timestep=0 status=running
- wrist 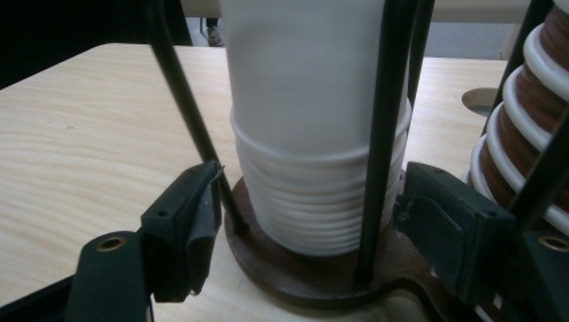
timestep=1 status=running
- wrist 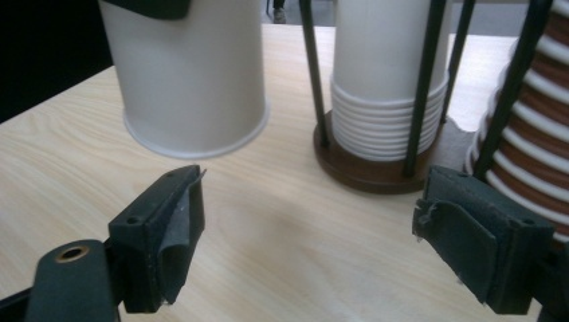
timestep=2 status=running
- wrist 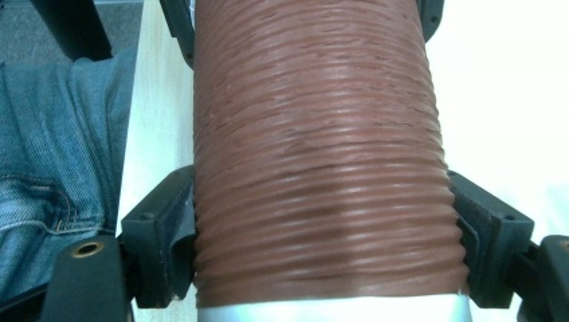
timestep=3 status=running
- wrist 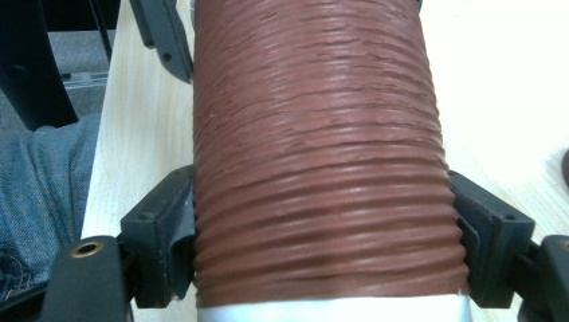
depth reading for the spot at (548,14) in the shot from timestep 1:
10 cm.
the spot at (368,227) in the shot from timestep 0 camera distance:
10 cm.
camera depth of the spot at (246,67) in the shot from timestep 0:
9 cm.
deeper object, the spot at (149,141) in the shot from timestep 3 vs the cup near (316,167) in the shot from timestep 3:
The spot at (149,141) in the shot from timestep 3.
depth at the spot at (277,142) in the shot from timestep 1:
26 cm.
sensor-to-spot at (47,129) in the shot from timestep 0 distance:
29 cm.
